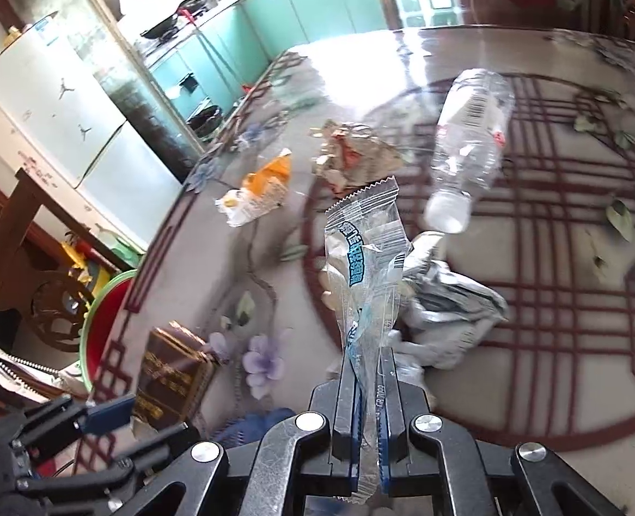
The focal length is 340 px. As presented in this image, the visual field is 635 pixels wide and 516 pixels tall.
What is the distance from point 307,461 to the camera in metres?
0.070

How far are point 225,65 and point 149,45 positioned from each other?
0.738 meters

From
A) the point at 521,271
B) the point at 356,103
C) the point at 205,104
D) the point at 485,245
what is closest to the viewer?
the point at 521,271

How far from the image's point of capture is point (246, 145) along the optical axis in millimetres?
455

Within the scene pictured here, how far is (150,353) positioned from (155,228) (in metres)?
1.854

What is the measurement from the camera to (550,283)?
0.653ft

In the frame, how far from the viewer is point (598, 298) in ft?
0.578

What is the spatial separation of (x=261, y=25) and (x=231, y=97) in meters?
0.795

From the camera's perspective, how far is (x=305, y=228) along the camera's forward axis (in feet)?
1.050

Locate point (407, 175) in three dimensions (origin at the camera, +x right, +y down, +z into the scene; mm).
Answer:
(84, -80, 307)

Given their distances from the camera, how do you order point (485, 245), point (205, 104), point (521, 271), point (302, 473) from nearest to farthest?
point (302, 473) < point (521, 271) < point (485, 245) < point (205, 104)

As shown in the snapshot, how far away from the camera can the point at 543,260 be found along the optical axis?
21.0 centimetres

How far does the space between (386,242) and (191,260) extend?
0.985 ft

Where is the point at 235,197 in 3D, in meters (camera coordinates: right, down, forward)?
(-0.086, -0.063, 0.340)

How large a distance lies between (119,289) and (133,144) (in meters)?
1.403

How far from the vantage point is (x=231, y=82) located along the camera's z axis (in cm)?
213.8

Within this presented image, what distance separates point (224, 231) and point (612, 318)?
376 mm

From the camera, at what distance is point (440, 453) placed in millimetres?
65

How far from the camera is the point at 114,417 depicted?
0.536 ft

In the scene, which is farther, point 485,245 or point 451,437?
point 485,245

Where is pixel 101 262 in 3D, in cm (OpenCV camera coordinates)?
(-134.2, 1.4, 176.6)

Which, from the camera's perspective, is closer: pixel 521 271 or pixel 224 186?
pixel 521 271

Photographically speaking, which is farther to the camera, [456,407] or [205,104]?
[205,104]
